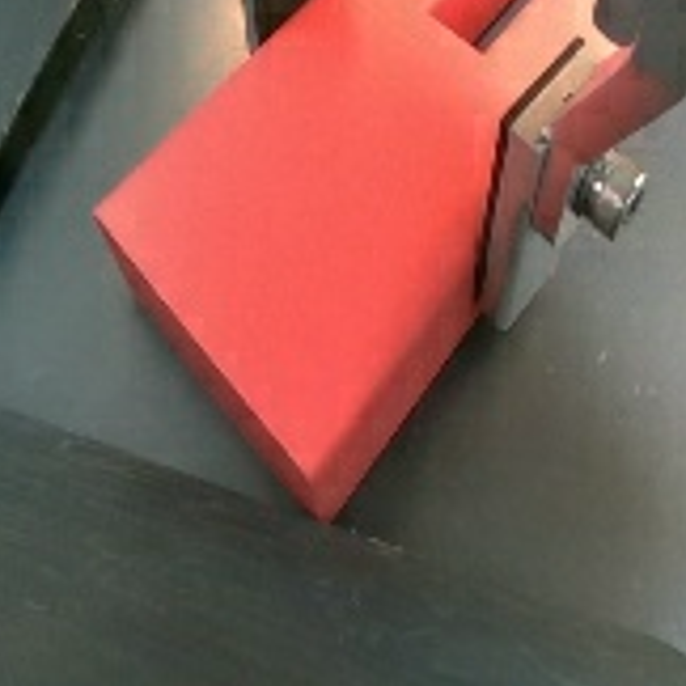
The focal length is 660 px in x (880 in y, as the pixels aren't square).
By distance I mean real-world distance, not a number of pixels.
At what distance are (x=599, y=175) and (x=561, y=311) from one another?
0.105ft

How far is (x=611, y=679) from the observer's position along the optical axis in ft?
0.327

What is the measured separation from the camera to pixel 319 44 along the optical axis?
0.152 meters

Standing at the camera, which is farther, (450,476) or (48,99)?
(48,99)

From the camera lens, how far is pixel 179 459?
13.7 cm

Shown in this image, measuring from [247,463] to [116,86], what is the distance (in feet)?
0.301

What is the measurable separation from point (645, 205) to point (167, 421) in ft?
0.375

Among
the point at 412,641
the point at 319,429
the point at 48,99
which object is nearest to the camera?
the point at 412,641

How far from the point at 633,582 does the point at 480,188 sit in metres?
0.064

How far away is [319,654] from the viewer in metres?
0.092

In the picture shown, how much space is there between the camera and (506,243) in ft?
0.421

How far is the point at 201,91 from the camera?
0.174m

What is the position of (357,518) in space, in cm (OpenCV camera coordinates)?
(0.3, 2.5, 13.0)

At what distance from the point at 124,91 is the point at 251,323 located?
0.078 m

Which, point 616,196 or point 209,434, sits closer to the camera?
point 616,196

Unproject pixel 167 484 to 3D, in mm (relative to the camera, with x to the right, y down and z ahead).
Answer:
(-32, 19, 122)

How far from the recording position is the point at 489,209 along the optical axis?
13.2 cm

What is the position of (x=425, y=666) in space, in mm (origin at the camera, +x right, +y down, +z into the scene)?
(12, 34, 94)

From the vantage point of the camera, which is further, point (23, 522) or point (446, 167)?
point (446, 167)

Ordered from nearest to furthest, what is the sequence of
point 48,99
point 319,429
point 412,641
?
point 412,641 < point 319,429 < point 48,99

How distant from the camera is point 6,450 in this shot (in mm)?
120

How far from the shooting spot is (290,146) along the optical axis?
141mm

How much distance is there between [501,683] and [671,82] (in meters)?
0.070
